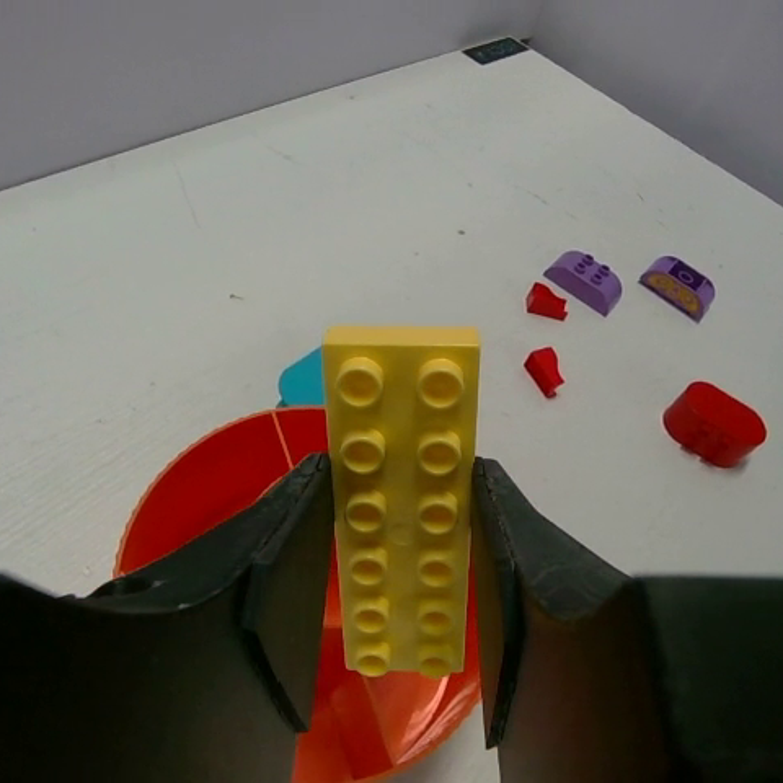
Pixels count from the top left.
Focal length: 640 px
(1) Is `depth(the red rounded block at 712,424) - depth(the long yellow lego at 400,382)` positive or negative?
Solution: positive
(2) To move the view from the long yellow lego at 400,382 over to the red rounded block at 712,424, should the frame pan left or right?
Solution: right
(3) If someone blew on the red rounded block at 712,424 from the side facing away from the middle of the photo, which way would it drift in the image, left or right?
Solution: left
